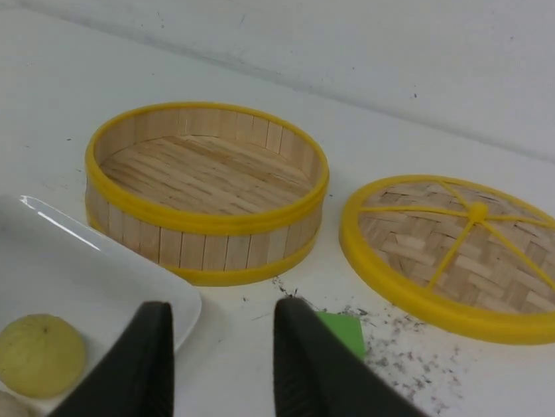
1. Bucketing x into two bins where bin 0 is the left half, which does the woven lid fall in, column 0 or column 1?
column 1
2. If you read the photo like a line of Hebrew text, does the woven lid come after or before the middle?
before
